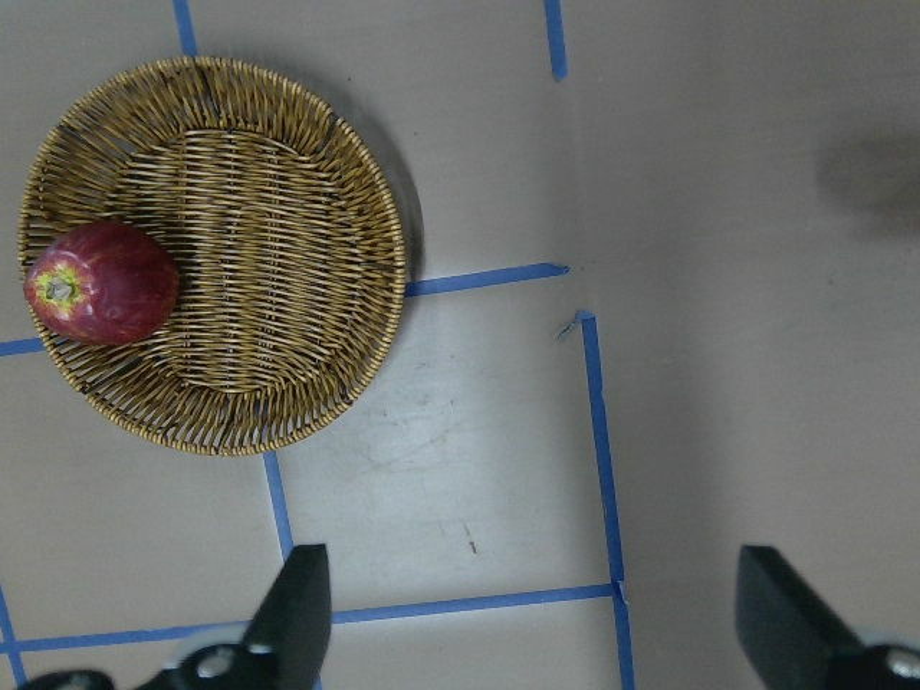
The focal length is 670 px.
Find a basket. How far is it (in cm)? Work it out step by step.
Position in the image: (212, 154)
Endpoints: (165, 61), (262, 450)
Size in the image = √((262 − 165)² + (450 − 61)²) = 401 px
Real size ≈ 25.0 cm
Distance = focal length × real size ÷ size in the image = 670 × 25.0 ÷ 401 = 41.8 cm
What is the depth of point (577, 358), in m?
0.460
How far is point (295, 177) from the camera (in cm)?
44.5
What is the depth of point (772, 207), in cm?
43.6
